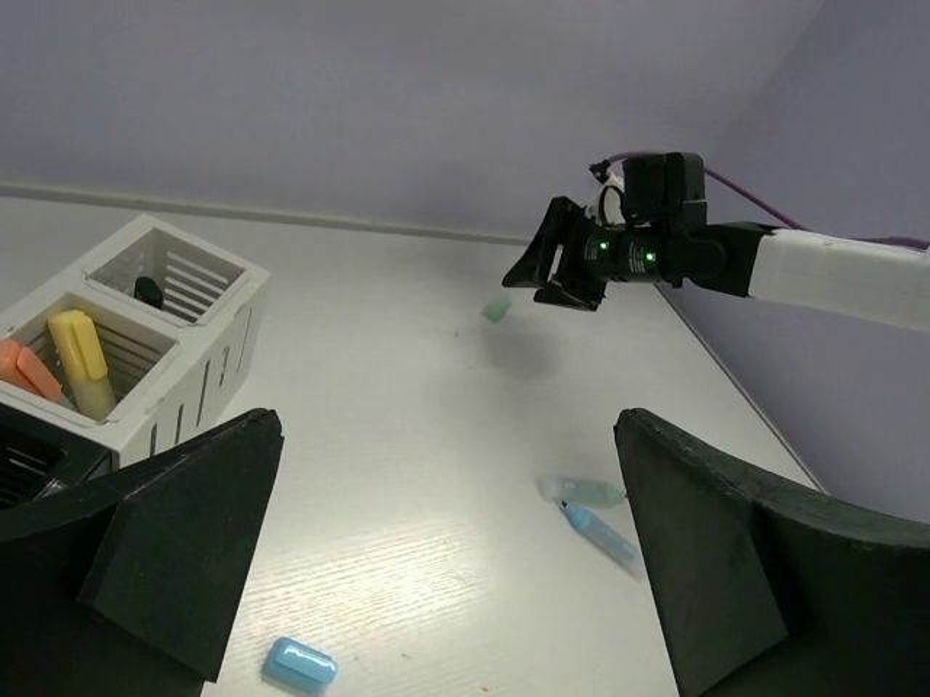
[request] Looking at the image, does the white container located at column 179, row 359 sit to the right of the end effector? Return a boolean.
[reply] false
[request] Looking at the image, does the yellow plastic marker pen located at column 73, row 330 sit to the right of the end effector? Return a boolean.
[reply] false
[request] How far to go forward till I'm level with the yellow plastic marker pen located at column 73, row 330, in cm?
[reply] approx. 15.0 centimeters
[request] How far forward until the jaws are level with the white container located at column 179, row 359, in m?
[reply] approx. 0.142 meters
